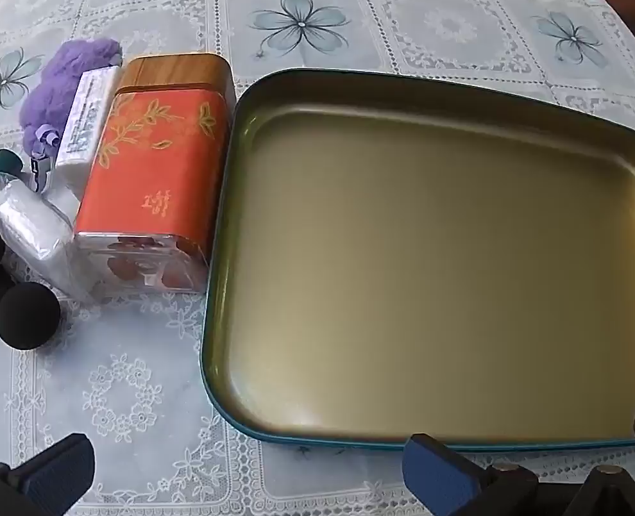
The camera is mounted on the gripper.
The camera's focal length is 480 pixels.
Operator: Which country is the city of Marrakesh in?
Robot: Morocco
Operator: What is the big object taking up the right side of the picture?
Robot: It's a large, empty tray with a gold-coloured inside and a teal rim.
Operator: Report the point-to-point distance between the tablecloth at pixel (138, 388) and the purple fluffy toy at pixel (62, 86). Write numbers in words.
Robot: two hundred one millimetres
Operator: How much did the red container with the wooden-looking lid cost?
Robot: I can't tell what the red container cost just from looking at it.
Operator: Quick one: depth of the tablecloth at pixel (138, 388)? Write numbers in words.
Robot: two hundred thirty-one millimetres
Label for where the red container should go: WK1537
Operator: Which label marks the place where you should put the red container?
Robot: WK1537
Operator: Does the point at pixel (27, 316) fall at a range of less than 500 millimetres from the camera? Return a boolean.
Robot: true
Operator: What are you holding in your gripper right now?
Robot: Nothing, my gripper is empty.
